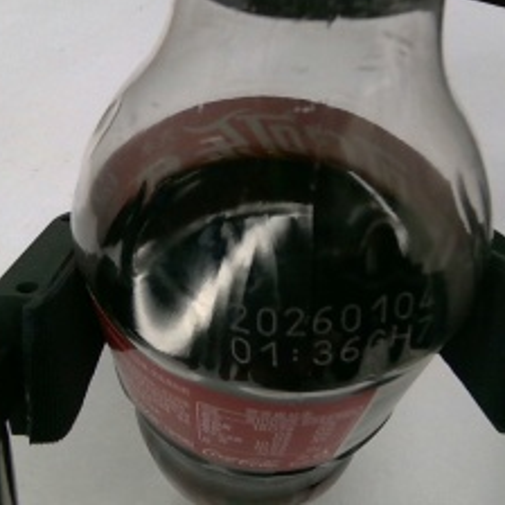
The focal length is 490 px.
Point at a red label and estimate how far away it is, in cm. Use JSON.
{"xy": [253, 433], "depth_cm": 7.6}
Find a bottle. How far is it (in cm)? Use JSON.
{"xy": [282, 231], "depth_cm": 6.5}
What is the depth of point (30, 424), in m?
0.077
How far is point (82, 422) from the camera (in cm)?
18.9
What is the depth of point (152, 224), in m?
0.070
